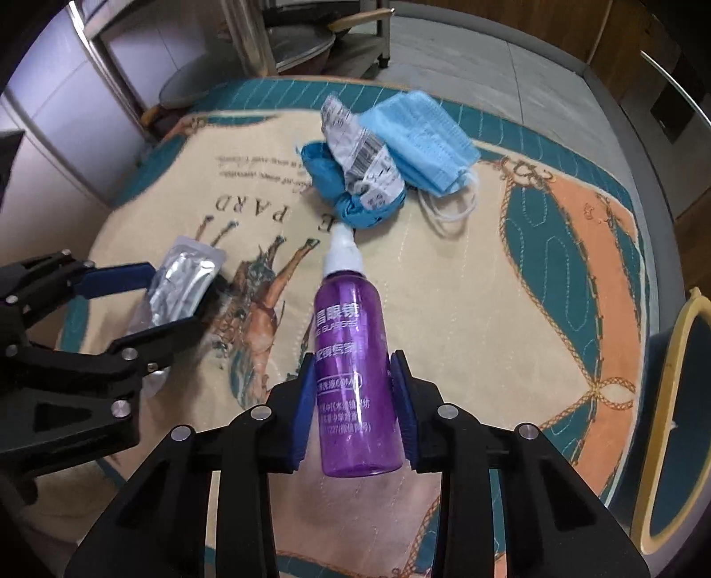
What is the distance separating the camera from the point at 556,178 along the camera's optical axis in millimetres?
163

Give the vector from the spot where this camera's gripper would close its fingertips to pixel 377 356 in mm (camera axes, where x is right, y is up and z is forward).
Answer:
(7, 12, -21)

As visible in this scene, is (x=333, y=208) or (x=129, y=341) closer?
(x=129, y=341)

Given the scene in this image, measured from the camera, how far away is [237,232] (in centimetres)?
16.7

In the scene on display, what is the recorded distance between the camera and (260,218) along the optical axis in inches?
6.67

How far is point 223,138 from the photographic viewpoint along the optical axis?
0.658ft

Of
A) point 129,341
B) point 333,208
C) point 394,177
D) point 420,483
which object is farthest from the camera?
point 333,208

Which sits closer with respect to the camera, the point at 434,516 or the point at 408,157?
the point at 434,516

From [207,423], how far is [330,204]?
6.06 inches

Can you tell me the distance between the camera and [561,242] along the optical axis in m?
0.149

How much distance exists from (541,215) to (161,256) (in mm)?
278

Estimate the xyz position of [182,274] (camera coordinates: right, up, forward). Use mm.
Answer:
(-99, 11, 134)

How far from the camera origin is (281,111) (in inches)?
8.03

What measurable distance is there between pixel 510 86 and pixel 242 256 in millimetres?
938

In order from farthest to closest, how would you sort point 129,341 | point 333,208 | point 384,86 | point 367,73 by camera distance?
point 367,73, point 384,86, point 333,208, point 129,341

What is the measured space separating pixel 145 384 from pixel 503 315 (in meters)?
0.209

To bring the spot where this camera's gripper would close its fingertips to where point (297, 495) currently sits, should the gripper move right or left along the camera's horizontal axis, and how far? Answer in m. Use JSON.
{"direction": "left", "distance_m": 0.032}

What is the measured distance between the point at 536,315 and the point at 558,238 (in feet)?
0.205

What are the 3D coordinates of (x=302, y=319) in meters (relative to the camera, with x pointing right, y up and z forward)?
(-0.029, -0.014, 0.146)

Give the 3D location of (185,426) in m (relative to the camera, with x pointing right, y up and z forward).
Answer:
(-0.052, -0.040, 0.065)

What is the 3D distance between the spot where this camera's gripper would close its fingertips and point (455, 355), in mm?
51

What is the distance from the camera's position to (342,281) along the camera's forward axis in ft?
0.400

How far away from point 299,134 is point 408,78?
0.633 meters

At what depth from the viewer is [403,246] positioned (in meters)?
0.157

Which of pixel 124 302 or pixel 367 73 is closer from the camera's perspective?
pixel 124 302

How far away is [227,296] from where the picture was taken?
0.153 meters

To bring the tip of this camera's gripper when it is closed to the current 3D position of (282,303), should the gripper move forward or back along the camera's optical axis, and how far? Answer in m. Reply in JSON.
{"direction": "forward", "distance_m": 0.021}
